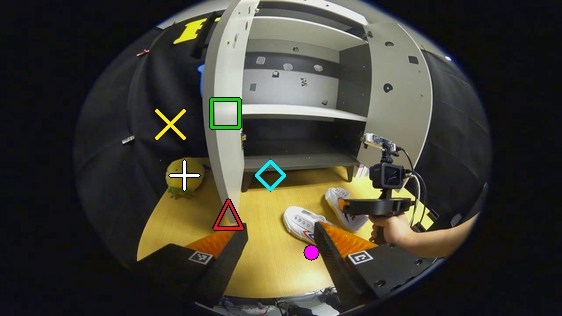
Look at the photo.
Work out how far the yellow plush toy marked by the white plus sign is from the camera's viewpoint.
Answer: 0.442 meters
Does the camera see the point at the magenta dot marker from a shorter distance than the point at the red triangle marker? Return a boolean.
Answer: false
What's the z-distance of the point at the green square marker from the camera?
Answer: 0.193 meters
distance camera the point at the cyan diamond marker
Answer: 0.619 meters
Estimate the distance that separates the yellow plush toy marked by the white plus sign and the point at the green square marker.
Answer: 0.403 meters
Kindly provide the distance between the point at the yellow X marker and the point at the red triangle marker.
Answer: 0.752 meters
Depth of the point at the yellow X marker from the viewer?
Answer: 0.601 meters
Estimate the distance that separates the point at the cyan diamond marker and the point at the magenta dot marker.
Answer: 0.402 meters
